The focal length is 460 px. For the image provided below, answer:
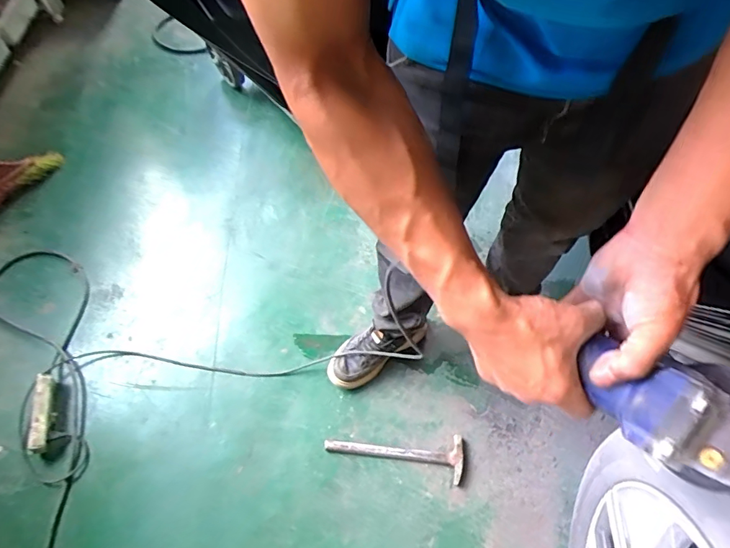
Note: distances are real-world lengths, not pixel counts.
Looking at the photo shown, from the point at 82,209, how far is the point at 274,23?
1.21 m

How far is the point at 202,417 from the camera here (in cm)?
105.3

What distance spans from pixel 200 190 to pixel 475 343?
1189 mm

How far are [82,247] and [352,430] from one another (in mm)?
866

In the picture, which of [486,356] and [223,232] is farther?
[223,232]

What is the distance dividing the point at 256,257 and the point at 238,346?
25.5cm

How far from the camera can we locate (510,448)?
1004mm

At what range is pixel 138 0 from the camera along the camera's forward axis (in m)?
1.89

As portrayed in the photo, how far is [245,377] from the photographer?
1084mm

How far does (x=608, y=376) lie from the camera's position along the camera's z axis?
1.137 ft

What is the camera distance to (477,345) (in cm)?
37.2

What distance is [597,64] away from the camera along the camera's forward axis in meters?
0.44

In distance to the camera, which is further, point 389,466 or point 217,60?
point 217,60

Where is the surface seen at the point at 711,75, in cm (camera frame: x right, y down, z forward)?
(23.6, -13.5, 31.3)

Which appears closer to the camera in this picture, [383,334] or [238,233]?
[383,334]

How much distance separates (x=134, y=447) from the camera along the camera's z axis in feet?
3.34

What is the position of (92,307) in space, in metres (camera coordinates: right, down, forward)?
(-0.687, 0.085, 1.159)

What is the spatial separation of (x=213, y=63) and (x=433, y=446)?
142.4 cm

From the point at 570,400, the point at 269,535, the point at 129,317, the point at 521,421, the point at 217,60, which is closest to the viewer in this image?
the point at 570,400

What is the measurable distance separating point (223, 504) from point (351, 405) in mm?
336

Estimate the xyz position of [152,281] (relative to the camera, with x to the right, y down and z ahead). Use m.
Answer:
(-0.577, 0.021, 1.245)

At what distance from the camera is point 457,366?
1.10 meters

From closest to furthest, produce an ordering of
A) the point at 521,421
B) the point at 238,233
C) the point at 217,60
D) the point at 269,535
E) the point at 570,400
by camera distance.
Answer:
the point at 570,400
the point at 269,535
the point at 521,421
the point at 238,233
the point at 217,60
